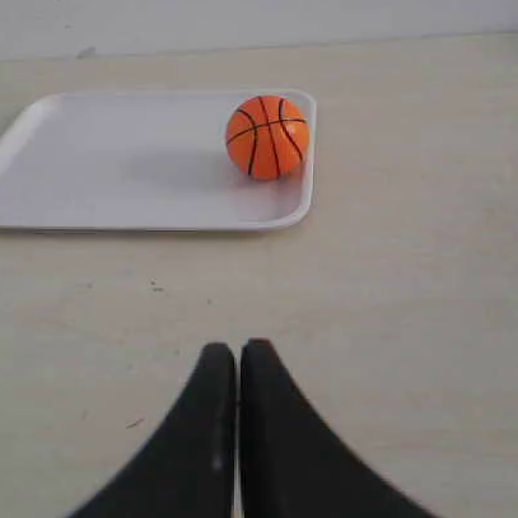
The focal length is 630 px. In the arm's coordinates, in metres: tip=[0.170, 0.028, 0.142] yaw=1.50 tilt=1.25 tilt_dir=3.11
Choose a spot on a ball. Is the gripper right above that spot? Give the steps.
Ball: at (269, 138)
Where the gripper would land: below the image
Error right in the image: about 0.013 m
Error up in the image: about 0.292 m
Image right, in the arm's axes = (cos(yaw), sin(yaw)) = (cos(1.50), sin(1.50)) = (0.071, 0.997)
Image up, in the arm's axes = (-sin(yaw), cos(yaw)) = (-0.997, 0.071)
Move = error right * image right + error up * image up = 0.013 * (0.071, 0.997) + 0.292 * (-0.997, 0.071) = (-0.290, 0.034) m
New position = tip + move = (0.170, 0.028) + (-0.290, 0.034) = (-0.120, 0.062) m
Distance to move = sqrt((-0.290)^2 + 0.034^2) = 0.292 m
Lined up (within 0.02 m)? 0.292 >= 0.02, so no
